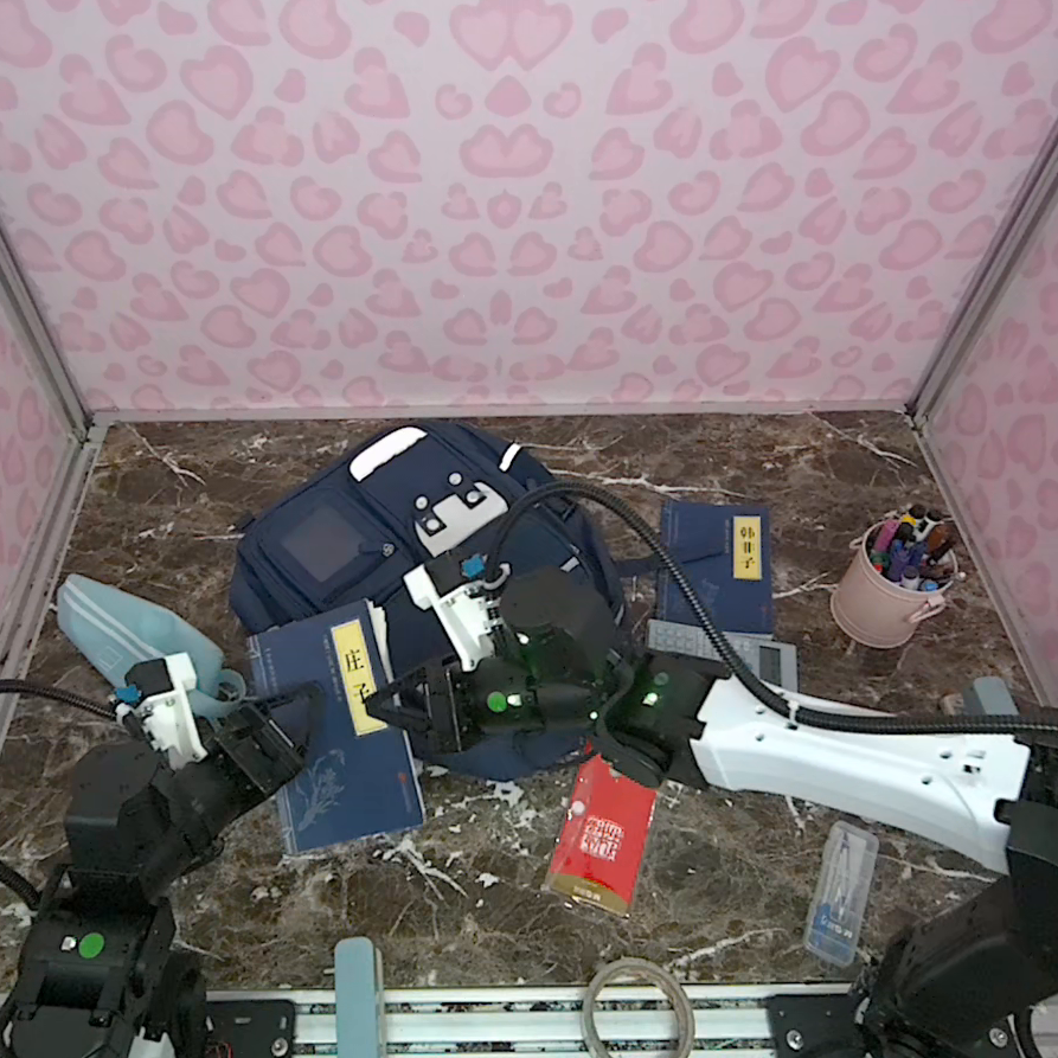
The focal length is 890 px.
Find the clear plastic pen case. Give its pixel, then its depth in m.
(839, 906), 0.807 m
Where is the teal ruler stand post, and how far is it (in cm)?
(360, 966), 74.0 cm
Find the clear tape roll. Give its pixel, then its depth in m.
(688, 1021), 0.742 m
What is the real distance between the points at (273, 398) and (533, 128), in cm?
52.2
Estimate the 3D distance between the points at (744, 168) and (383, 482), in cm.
54.8
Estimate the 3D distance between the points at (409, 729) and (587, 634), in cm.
19.7
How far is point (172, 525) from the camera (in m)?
1.119
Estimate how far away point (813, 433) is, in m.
1.212
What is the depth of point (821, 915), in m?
0.802
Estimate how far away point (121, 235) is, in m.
1.054
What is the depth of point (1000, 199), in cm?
102.8
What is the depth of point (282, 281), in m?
1.107
